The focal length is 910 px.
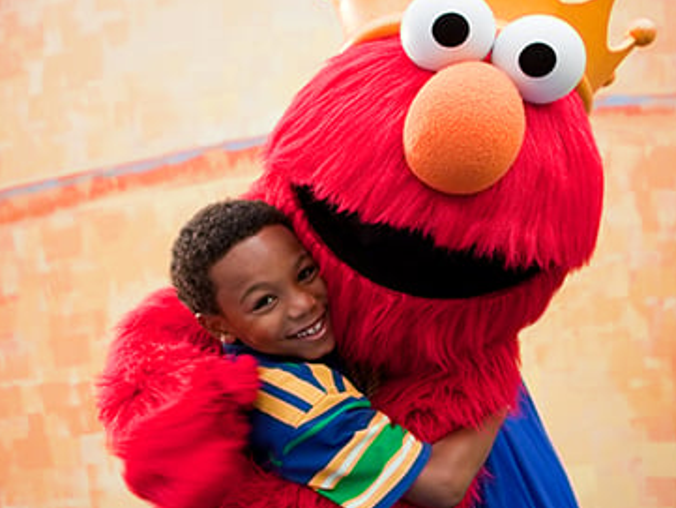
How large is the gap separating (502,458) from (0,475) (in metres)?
1.84

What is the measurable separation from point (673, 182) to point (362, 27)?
1.45m

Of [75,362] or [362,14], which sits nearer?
[362,14]

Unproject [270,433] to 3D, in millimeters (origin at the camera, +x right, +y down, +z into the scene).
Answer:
(-61, 162, 828)

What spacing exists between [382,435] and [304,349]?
0.11 meters

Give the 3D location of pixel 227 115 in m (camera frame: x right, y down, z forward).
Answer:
(-0.29, -0.36, 2.33)

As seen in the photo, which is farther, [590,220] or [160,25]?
[160,25]

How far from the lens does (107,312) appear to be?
234 cm

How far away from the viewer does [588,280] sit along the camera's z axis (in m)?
2.15

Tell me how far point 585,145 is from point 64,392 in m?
1.85

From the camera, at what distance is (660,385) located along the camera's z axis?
2.10 m

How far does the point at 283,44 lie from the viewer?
233 centimetres

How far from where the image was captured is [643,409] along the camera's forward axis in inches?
82.6

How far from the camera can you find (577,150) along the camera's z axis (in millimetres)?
811

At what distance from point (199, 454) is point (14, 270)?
1.81 meters

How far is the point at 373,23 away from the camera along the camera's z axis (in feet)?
2.98

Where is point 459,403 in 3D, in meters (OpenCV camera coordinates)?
(0.11, 0.14, 0.84)

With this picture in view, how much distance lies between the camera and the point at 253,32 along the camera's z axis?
2339mm

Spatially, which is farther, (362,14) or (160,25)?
(160,25)

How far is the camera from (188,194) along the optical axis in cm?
233

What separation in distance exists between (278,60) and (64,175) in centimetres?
65
